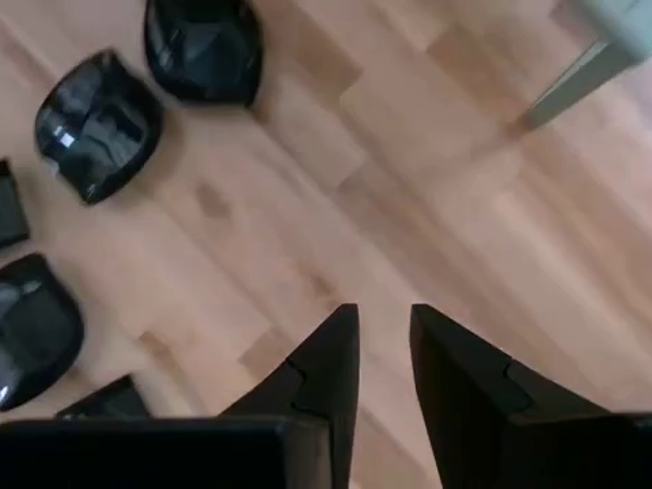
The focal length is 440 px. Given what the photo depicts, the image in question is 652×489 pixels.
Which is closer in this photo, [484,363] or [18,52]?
[484,363]

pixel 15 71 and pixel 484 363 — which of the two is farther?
pixel 15 71

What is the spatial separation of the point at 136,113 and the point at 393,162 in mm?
186

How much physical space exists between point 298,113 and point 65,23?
0.189 meters

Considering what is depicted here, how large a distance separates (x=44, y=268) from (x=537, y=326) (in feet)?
1.173

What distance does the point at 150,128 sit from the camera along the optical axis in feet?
1.025

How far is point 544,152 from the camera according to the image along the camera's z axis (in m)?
0.327

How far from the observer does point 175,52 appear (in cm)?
30.5

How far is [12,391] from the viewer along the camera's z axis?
0.986ft

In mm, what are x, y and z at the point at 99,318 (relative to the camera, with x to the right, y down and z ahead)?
(-166, 55, 329)

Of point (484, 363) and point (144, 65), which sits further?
point (144, 65)

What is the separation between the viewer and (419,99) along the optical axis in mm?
330

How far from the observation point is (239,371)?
12.86 inches

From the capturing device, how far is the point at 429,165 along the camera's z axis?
12.94 inches

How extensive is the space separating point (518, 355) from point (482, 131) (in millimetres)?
172

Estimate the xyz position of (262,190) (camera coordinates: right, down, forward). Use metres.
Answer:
(-0.047, -0.040, 0.330)

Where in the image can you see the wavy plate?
[102, 127]

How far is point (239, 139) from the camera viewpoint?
332mm
